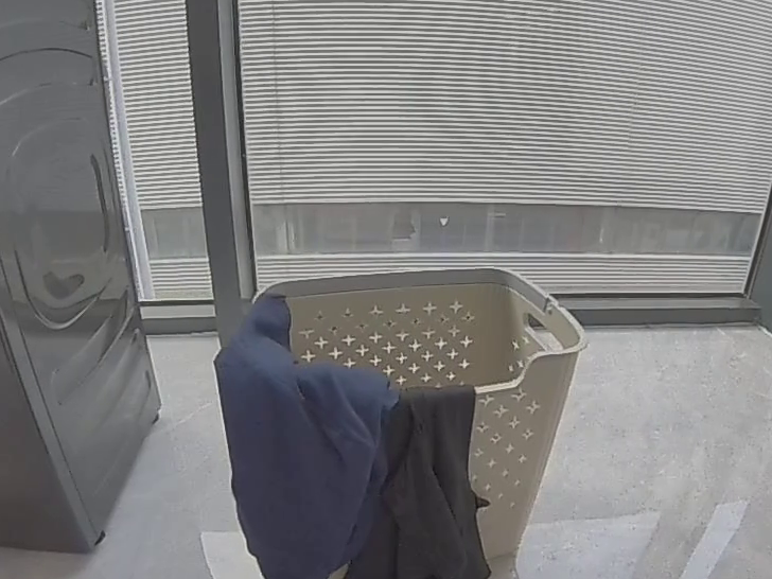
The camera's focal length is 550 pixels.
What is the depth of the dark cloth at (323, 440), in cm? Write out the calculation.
Actual size: about 14.9 cm
Endpoints: (229, 454), (381, 432)
Apparent size = sqrt((381 - 229)^2 + (454 - 432)^2) = 154 px
Depth = focal length * actual size / apparent size = 550 * 14.9 / 154 = 53.2 cm
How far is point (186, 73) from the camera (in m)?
1.113
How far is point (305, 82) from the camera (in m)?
1.162
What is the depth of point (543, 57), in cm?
114.9
